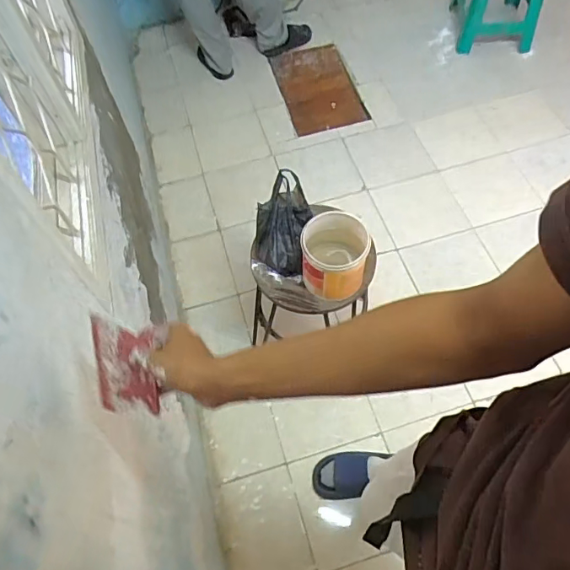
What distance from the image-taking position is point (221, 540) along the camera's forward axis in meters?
1.34

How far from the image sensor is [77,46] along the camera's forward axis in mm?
1347

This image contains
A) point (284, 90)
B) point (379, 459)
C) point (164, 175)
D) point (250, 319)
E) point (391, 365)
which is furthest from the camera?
point (284, 90)

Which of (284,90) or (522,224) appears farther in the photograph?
(284,90)

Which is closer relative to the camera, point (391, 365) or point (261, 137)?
point (391, 365)

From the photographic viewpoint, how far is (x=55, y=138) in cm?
107.7

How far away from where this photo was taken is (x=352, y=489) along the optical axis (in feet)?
4.58

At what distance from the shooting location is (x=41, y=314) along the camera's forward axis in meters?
0.63

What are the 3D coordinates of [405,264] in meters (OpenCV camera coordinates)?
(0.421, -0.072, 1.746)

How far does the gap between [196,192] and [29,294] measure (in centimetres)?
142.3

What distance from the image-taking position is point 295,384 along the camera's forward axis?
485 mm

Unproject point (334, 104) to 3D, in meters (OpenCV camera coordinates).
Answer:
(0.237, -0.869, 2.396)

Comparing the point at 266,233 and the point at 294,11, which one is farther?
the point at 294,11

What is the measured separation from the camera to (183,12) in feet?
7.76

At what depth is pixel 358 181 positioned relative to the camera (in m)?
1.94

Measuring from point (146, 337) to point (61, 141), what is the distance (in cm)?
70.7

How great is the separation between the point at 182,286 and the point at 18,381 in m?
1.23

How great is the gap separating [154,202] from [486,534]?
1713 millimetres

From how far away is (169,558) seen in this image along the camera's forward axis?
2.795 ft

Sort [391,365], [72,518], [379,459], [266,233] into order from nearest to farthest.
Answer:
[391,365] < [72,518] < [266,233] < [379,459]

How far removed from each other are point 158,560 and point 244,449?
727 millimetres

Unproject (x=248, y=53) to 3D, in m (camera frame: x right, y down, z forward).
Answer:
(-0.179, -1.130, 2.434)

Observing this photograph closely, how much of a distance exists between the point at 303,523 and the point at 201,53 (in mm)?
2105
